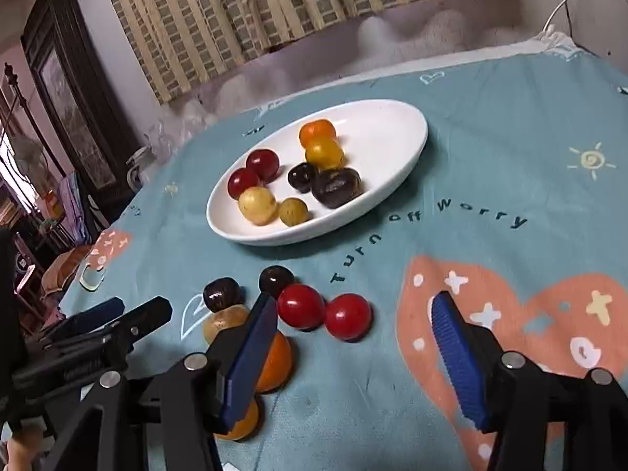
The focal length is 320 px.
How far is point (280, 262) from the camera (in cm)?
27.4
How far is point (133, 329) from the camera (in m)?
0.15
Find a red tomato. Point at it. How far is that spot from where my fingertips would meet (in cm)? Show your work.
Where the fingertips would meet: at (359, 305), depth ≈ 12.9 cm
Red tomato: at (243, 179), depth ≈ 34.4 cm
Ahead = object depth - fingertip depth = 34.4 - 12.9 = 21.5 cm
Right of the fingertips ≈ -12.8 cm
Down from the fingertips ≈ -7.9 cm
Distance = sqrt(ahead^2 + right^2 + down^2) = sqrt(21.5^2 + (-12.8)^2 + (-7.9)^2) = 26.2 cm
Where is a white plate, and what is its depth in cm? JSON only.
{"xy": [382, 136], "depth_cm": 36.7}
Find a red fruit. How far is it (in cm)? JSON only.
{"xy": [301, 305], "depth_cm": 20.3}
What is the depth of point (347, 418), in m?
0.15
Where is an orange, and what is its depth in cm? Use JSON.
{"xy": [275, 374], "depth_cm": 17.0}
